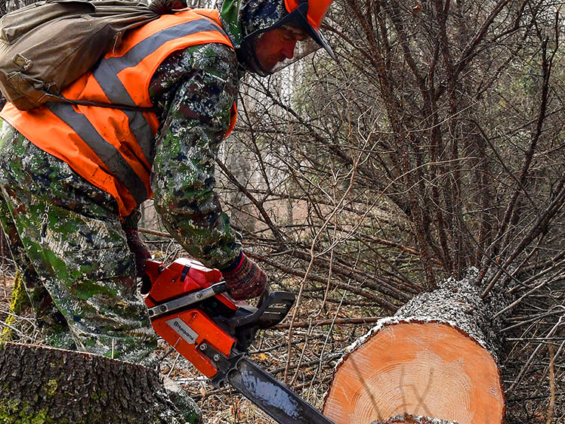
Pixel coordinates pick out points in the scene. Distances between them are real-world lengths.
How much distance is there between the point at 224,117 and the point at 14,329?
7.79ft

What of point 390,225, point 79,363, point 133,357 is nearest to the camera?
point 79,363

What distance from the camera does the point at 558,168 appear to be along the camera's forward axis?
17.9 feet

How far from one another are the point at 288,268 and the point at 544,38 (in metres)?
2.25

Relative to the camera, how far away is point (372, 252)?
5972mm

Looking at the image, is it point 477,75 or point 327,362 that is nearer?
point 327,362

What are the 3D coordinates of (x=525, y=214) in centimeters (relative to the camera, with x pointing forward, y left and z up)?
(574, -179, -1)

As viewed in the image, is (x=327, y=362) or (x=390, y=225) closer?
(x=327, y=362)

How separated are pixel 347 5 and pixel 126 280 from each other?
3043mm

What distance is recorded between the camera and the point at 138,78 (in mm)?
2936

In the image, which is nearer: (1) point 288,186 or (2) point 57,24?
(2) point 57,24

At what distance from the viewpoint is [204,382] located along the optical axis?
181 inches

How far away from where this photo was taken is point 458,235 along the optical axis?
506 centimetres

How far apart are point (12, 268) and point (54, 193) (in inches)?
237

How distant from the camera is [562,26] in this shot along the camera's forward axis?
6.81m

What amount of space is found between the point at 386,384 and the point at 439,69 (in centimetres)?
291

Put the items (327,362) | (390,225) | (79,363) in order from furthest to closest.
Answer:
1. (390,225)
2. (327,362)
3. (79,363)

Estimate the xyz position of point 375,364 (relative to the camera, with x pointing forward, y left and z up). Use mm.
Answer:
(3276, -388, -640)

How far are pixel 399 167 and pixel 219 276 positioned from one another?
2.37 metres

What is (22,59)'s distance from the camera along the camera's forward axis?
286 cm

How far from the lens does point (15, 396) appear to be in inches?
80.2

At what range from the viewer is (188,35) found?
9.70 ft

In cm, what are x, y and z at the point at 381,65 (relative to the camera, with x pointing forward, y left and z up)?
(477, -61, 91)
